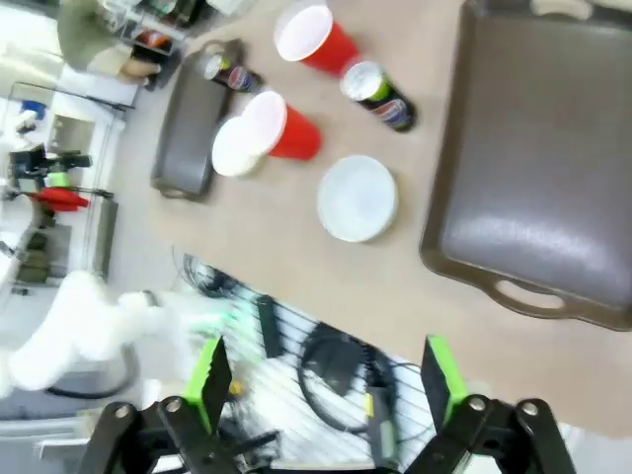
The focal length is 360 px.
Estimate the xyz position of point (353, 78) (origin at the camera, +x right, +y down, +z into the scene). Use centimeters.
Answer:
(3.8, -19.6, 39.2)

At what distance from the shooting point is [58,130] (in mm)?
2855

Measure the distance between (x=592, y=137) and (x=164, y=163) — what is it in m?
0.951

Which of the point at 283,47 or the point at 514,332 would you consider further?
the point at 283,47

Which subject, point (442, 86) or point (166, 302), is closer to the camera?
point (442, 86)

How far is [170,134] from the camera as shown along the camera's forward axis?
2.950 feet

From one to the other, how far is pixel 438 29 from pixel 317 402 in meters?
0.729

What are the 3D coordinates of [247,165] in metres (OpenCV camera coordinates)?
(-0.138, -0.149, 0.652)

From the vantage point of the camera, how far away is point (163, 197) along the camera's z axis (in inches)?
35.75

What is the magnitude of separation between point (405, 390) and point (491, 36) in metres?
0.589

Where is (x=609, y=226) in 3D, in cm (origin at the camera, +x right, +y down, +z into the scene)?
(31.3, -2.0, 29.9)

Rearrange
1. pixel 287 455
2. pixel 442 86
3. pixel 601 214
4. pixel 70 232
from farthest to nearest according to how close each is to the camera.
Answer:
pixel 70 232 > pixel 287 455 > pixel 442 86 > pixel 601 214

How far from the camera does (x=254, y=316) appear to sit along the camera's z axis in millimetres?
845

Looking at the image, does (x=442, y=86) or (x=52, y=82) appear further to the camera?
(x=52, y=82)

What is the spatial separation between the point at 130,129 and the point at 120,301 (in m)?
3.370

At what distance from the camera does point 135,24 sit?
2.218 meters

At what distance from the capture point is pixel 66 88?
270.8 centimetres

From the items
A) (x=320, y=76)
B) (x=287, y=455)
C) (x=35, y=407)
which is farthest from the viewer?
(x=35, y=407)

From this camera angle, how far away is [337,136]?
54.7 centimetres

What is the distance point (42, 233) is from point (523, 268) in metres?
4.112

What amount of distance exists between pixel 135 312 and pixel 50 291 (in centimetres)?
355.9

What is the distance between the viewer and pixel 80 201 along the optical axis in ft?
10.419

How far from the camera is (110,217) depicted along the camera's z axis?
353.1 centimetres
